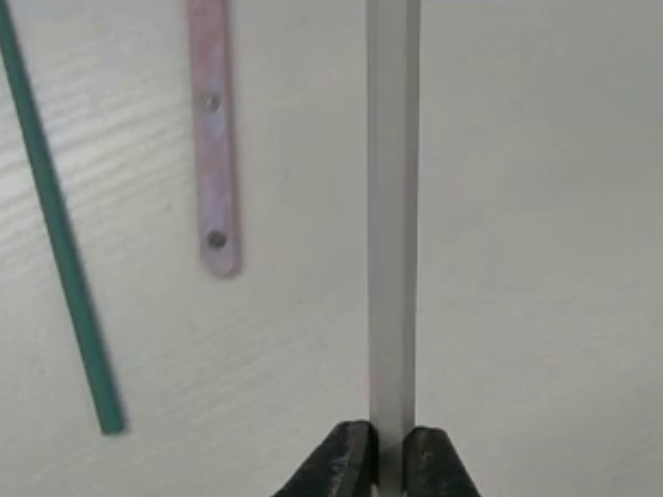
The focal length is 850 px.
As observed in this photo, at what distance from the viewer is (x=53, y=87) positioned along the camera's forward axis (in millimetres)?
297

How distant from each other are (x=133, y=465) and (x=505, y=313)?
0.455ft

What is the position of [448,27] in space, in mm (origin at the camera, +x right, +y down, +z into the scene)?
(42, -77, 305)

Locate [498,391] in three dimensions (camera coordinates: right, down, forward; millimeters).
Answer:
(60, 51, 297)

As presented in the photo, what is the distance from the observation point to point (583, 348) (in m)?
0.299

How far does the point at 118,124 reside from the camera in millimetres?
297

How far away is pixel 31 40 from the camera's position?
11.73 inches

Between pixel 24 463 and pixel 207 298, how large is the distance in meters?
0.082

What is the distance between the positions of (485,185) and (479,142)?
0.051 feet

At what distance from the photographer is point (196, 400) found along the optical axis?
0.292 m

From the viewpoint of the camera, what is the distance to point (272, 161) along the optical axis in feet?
0.981

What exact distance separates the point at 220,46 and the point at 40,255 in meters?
0.092

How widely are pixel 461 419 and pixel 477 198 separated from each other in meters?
0.079

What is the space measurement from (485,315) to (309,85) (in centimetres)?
10.0

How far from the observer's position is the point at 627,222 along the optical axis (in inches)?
11.93

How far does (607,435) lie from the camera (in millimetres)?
297

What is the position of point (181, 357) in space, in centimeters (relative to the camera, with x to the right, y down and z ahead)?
(-5.0, 3.7, 29.3)

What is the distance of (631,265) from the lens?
0.991 feet
